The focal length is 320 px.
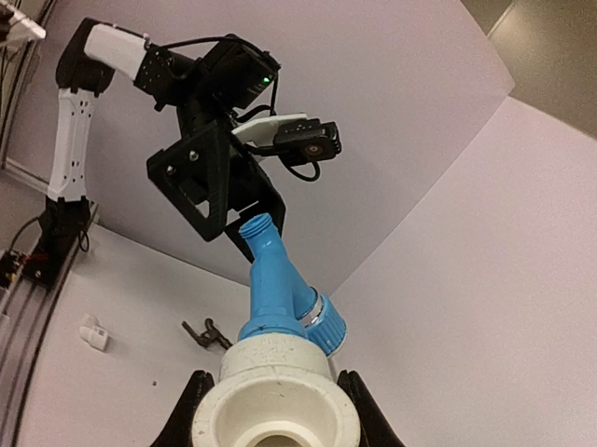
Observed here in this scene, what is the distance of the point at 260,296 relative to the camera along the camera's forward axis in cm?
13.3

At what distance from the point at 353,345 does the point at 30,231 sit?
882mm

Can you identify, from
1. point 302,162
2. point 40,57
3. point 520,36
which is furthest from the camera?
point 520,36

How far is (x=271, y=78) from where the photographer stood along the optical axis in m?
0.293

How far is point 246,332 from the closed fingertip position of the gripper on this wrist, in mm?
27

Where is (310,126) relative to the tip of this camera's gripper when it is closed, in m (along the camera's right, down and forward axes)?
(0.013, -0.131, 0.158)

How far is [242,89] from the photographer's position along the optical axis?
295 millimetres

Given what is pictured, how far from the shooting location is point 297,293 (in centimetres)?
16.5

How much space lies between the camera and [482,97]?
0.744m

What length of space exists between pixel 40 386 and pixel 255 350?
1.669ft

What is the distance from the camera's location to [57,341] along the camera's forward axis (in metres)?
0.428

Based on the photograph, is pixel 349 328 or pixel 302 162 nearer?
pixel 302 162

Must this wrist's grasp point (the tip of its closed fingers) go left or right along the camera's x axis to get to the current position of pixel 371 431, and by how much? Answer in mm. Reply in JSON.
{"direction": "right", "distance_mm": 17}

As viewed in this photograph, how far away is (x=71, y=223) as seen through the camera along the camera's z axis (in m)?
0.485

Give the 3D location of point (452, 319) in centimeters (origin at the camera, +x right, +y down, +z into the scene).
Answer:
(38.1, 22.7, 67.4)

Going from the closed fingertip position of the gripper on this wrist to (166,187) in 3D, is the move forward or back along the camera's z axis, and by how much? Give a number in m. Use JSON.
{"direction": "forward", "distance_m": 0.127}

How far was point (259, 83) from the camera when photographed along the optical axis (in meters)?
0.293

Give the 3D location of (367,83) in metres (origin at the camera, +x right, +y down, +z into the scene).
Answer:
(0.175, -0.324, 0.676)

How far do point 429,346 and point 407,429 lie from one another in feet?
0.694

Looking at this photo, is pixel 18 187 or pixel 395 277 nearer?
pixel 18 187

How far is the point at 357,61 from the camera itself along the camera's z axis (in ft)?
2.111

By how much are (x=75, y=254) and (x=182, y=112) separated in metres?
0.484

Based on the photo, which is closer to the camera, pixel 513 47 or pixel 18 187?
pixel 18 187

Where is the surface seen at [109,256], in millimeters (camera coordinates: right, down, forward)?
(-419, 74, 658)

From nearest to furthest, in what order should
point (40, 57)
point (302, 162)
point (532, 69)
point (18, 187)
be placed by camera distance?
point (302, 162) < point (40, 57) < point (18, 187) < point (532, 69)

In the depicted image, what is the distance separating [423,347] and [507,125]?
25.44 inches

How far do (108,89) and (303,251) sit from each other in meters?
0.658
